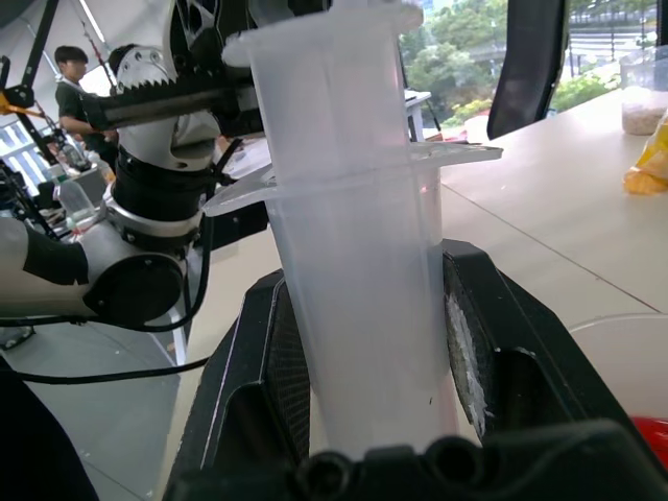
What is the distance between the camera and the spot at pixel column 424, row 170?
0.073 metres
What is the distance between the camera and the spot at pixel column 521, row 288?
0.069 metres
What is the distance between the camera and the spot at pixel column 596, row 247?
0.377 metres
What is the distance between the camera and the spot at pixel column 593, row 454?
0.052 metres
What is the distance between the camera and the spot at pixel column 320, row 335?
0.081 metres
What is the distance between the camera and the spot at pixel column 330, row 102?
0.071 metres
